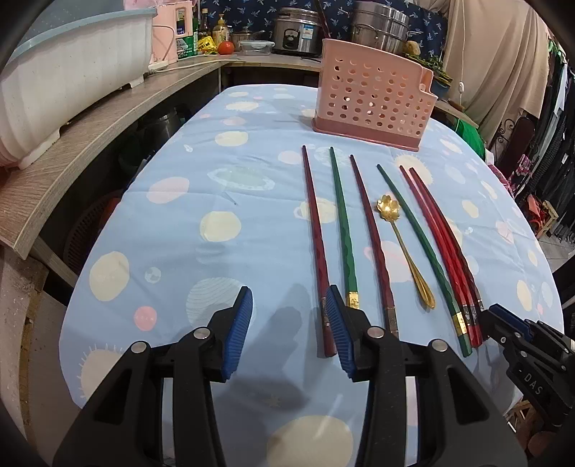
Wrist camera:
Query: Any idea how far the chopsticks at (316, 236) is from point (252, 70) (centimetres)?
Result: 79.7
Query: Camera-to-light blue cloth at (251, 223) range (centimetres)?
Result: 18.5
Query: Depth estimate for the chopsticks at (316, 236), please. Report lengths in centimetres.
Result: 18.0
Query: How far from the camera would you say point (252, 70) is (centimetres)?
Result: 66.1
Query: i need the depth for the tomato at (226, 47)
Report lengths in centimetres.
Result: 69.0
